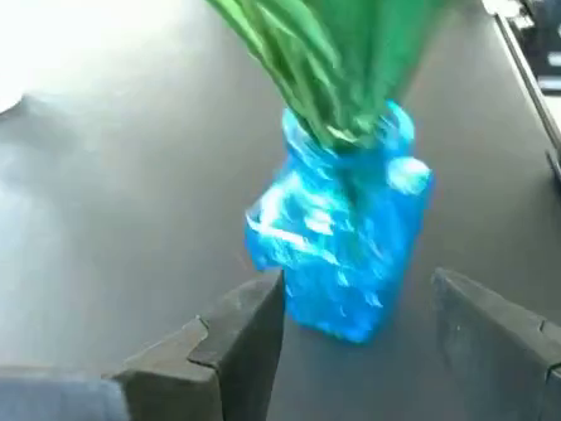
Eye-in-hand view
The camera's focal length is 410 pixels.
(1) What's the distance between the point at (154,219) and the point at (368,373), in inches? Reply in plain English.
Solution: In the real scene, the point at (154,219) and the point at (368,373) are separated by 7.2in, point to point.
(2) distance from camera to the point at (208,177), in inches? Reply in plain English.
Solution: The point at (208,177) sits 13.0in from the camera.
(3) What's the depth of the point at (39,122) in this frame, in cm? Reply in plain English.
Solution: The camera is separated from the point at (39,122) by 39.3cm.
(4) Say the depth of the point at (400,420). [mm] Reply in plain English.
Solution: The point at (400,420) lies at roughly 204mm from the camera.
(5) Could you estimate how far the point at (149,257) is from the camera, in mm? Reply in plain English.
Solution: From where the picture was taken, the point at (149,257) is about 283mm away.
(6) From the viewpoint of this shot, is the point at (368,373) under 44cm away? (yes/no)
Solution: yes
